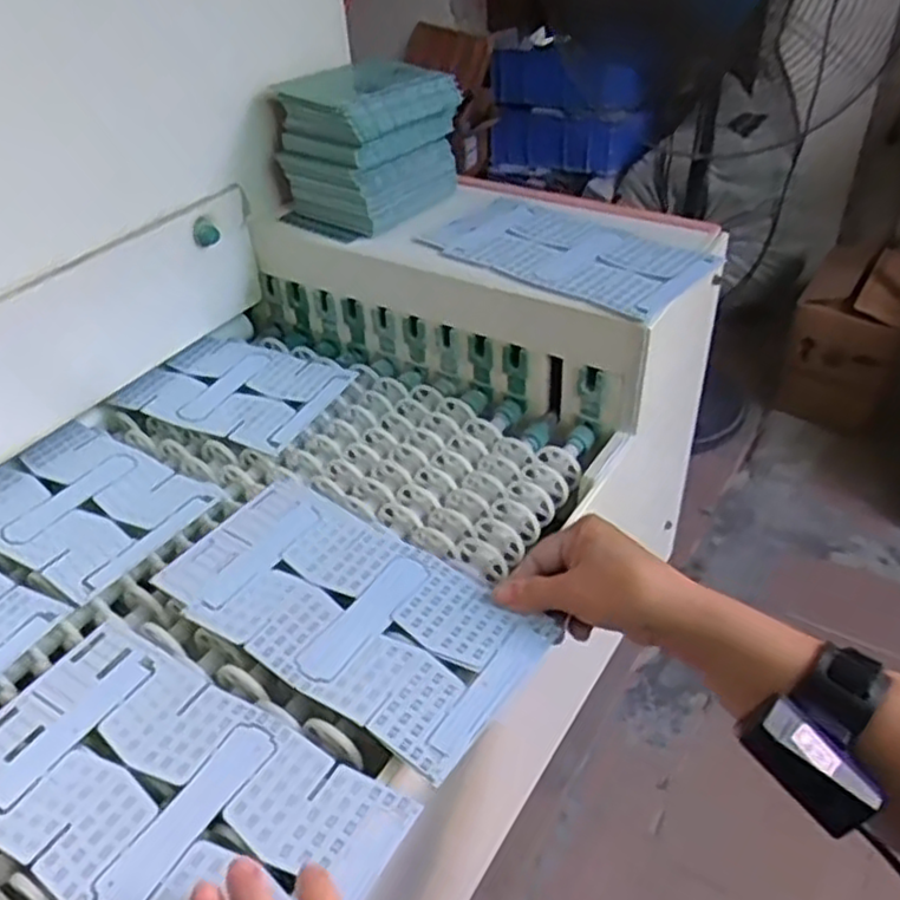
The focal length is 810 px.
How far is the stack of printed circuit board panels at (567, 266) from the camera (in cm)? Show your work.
Endpoints: (413, 241), (721, 264)
Physical span ≈ 27.9 cm
Apparent span = √((721 − 413)² + (264 − 241)²) = 309 px
Distance from the camera = focal length × physical span ÷ apparent span = 810 × 27.9 ÷ 309 = 73.1 cm
